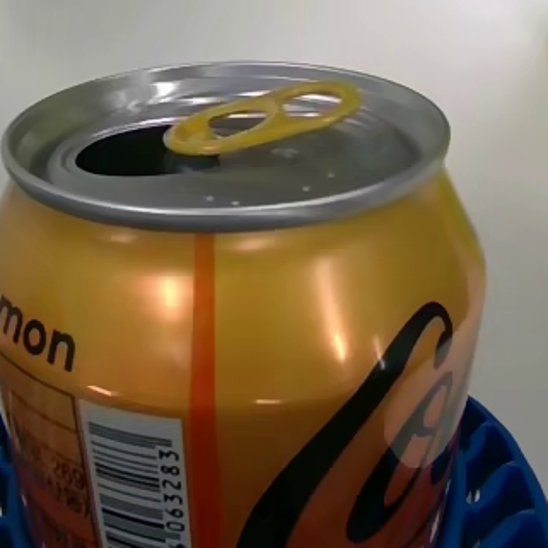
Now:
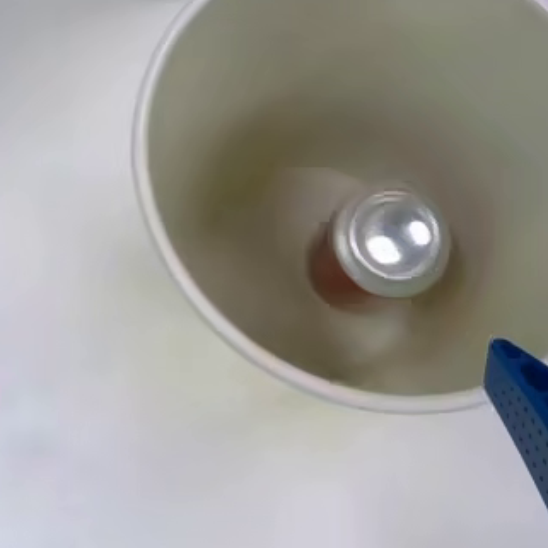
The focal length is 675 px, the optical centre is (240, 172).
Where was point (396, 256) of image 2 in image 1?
out of view
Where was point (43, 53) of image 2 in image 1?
out of view
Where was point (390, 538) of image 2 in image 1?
out of view
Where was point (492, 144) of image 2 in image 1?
out of view
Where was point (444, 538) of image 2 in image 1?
out of view
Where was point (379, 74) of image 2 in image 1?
out of view
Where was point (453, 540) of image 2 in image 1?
out of view
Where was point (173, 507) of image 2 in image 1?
out of view
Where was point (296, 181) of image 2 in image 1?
out of view
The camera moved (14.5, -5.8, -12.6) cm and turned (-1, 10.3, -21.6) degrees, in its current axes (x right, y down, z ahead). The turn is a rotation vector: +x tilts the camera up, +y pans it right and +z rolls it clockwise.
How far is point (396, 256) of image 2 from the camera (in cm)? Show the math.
Match in image 1: out of view, so can't triangulate
Depth ≈ 34.4 cm
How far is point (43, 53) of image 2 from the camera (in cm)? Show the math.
Match in image 1: out of view, so can't triangulate
Depth ≈ 54.2 cm
